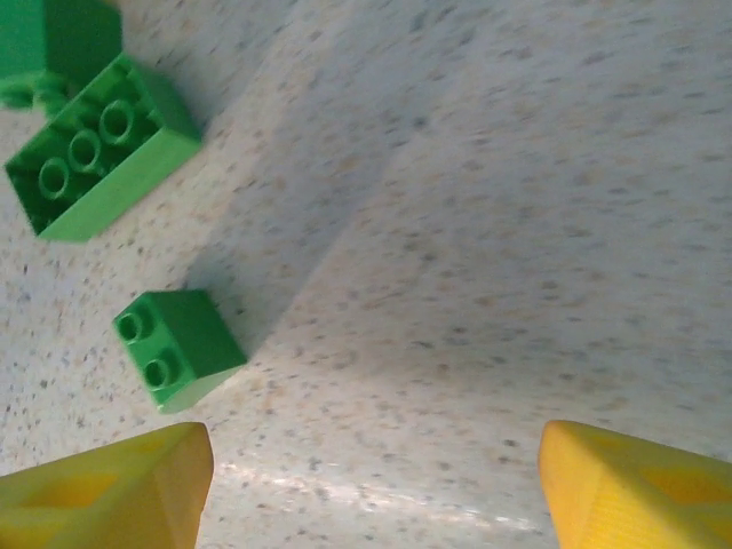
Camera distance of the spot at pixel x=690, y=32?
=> That's 118mm.
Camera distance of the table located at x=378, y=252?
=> That's 143mm.
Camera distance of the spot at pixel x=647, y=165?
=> That's 121mm.
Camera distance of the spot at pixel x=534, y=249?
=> That's 129mm.
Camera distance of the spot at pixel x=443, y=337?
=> That's 137mm.
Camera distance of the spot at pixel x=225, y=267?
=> That's 158mm.
